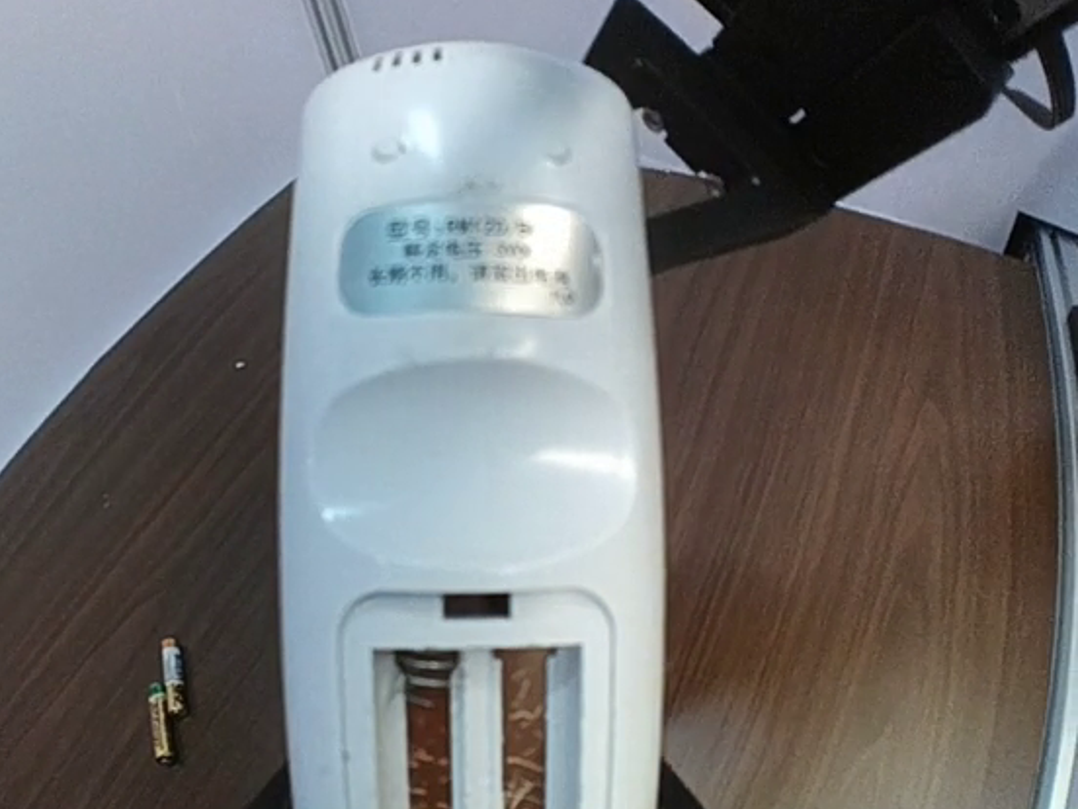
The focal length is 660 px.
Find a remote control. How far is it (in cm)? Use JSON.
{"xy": [471, 448], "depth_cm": 6.3}
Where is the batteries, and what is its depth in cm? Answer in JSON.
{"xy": [163, 698], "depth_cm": 30.0}
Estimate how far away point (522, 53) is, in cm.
6.8
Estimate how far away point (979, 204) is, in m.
0.413
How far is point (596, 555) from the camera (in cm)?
6.3
